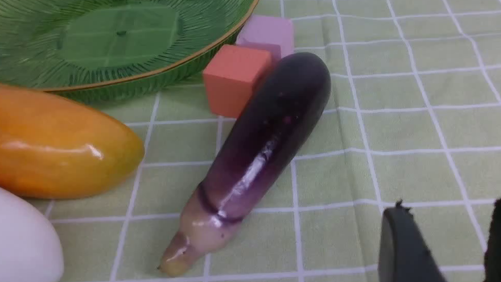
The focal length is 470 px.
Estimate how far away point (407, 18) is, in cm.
40.2
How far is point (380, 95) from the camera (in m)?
0.332
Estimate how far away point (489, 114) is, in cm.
31.2
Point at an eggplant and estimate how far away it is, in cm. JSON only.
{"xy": [263, 146], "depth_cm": 25.7}
